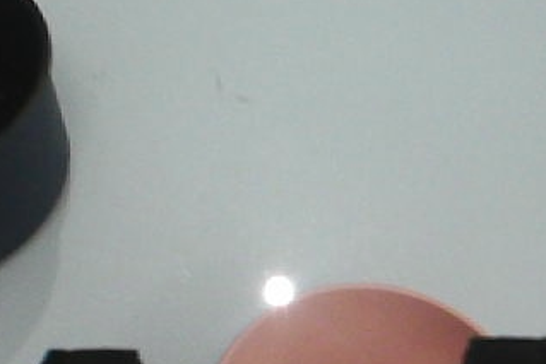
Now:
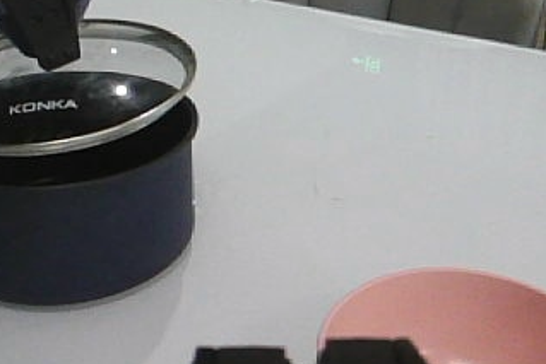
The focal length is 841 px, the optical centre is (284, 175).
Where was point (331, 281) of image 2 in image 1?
[231, 236]
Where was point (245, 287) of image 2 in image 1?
[131, 251]
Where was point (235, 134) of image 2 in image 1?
out of view
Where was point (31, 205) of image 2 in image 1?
out of view
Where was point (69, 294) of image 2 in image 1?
out of view
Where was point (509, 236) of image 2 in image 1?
[437, 154]
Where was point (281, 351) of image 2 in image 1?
on the gripper
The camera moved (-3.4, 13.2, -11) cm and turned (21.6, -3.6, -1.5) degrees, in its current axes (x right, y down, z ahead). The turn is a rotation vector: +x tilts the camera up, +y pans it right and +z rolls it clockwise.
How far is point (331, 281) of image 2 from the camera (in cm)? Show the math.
Match in image 1: (231, 236)
Lens distortion: small
Without the rotation = (231, 236) rotated by (-21.6, 3.6, 1.5) degrees = (276, 579)
Parallax in y = 579 - 281 = 298 px
Pixels from centre = 579 - 175 = 404 px
Depth = (focal length · move down - pixels from centre · move ahead) / parallax = (841 · 13.2 - 404 · (-11)) / 298 = (11101.2 - (-4444)) / 298 = 15545.2 / 298 = 52.2 cm
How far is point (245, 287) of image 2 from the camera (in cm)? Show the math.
Match in image 1: (131, 251)
Lens distortion: small
Without the rotation = (131, 251) rotated by (-21.6, 3.6, 1.5) degrees = (165, 592)
Parallax in y = 592 - 287 = 305 px
Pixels from centre = 592 - 175 = 417 px
Depth = (focal length · move down - pixels from centre · move ahead) / parallax = (841 · 13.2 - 417 · (-11)) / 305 = (11101.2 - (-4587)) / 305 = 15688.2 / 305 = 51.4 cm
